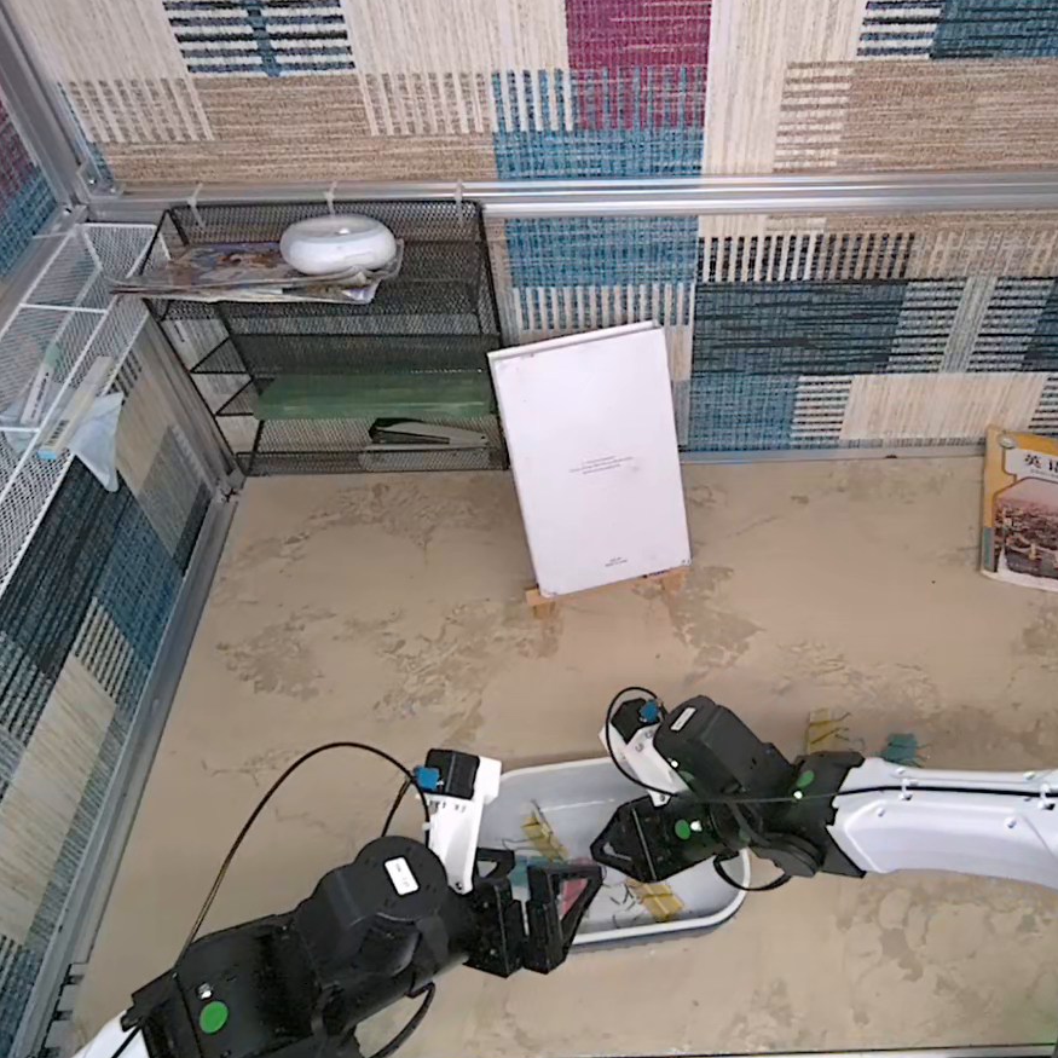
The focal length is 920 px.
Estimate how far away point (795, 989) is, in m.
0.82
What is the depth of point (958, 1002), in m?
0.81
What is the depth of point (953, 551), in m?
1.13
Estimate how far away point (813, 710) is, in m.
0.99
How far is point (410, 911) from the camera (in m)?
0.51
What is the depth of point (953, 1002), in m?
0.81
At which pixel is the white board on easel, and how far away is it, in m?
(600, 481), 0.959 m
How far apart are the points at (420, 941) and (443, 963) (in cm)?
6.9
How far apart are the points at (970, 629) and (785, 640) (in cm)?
21.1
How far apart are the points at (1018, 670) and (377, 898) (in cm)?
77.0
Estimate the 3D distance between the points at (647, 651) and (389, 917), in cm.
56.8
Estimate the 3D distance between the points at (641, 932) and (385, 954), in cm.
31.7
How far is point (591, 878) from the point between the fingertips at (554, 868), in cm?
5.4
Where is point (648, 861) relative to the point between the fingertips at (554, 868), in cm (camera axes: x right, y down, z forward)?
7.4, 0.4, 2.7
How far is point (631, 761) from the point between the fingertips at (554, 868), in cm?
12.1
